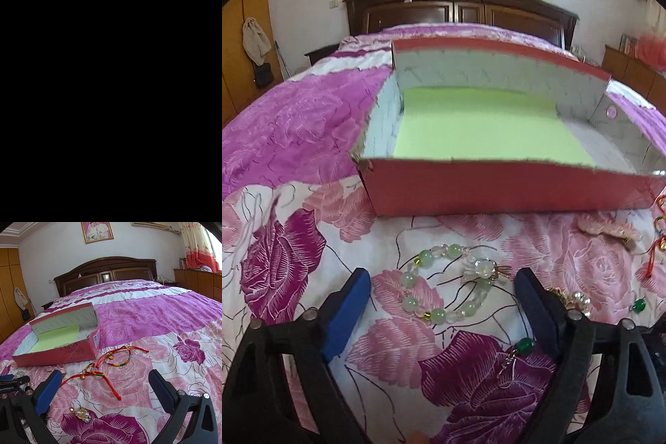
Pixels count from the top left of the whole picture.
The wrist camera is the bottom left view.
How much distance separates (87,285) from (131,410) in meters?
1.998

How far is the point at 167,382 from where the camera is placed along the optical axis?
0.075m

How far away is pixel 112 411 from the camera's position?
11.0 centimetres

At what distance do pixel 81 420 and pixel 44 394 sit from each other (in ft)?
0.267

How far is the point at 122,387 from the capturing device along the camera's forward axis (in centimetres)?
14.1

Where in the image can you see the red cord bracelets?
[99, 374]

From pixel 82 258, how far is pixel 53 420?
2235 mm

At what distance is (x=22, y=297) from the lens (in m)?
1.619

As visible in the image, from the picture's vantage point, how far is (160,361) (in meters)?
0.171

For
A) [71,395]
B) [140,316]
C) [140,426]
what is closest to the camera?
[140,426]

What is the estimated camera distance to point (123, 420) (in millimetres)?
95

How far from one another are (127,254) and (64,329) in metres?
2.022

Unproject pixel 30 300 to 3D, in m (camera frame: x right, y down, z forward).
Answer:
(-1.933, -0.838, 1.922)

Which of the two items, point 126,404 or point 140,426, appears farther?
point 126,404

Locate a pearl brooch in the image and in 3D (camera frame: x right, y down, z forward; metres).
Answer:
(82, 414), at (-0.037, 0.110, 0.107)

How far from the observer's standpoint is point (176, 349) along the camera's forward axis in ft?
0.610

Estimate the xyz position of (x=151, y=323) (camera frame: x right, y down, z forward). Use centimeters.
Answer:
(11.1, -2.7, 27.8)

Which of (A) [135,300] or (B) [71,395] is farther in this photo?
(A) [135,300]

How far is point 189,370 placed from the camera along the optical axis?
0.136m
